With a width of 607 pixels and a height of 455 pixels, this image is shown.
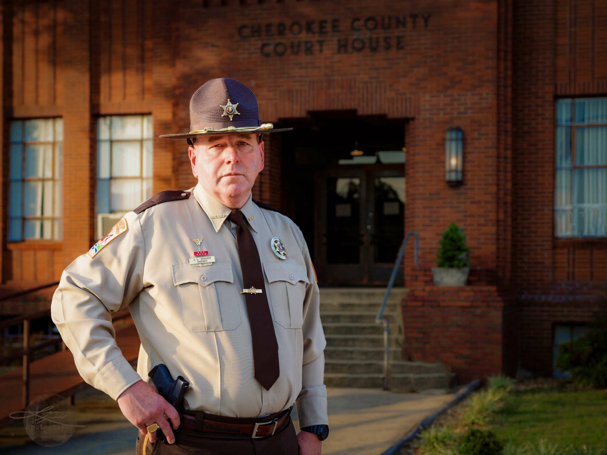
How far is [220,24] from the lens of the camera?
11.8 metres

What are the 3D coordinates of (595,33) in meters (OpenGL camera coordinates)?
(4.75, 3.15, -11.29)

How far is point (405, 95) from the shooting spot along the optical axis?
11.1 metres

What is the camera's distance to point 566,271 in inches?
444

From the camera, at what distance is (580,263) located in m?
11.2

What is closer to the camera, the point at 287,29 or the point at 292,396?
the point at 292,396

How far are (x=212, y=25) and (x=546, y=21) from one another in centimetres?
554

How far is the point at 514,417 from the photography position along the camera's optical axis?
735 cm

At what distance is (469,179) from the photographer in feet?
35.5

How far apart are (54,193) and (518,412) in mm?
9387

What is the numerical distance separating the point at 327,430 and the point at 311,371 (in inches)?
9.6

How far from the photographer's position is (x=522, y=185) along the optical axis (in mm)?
11451

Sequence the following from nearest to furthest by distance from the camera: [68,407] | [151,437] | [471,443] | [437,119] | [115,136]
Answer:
[151,437]
[68,407]
[471,443]
[437,119]
[115,136]

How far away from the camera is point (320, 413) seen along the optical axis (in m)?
2.72

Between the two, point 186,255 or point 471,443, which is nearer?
point 186,255

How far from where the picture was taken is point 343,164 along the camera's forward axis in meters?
13.9

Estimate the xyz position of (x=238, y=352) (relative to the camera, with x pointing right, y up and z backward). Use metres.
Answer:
(-0.22, -0.42, -2.37)

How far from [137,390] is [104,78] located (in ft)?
38.2

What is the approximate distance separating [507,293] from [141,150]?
693 centimetres

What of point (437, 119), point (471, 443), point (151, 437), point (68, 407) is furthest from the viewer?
point (437, 119)

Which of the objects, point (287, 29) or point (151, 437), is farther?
point (287, 29)

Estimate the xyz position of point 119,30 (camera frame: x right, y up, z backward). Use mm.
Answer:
(-3365, 3611, -12861)

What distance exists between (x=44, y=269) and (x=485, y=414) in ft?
29.0
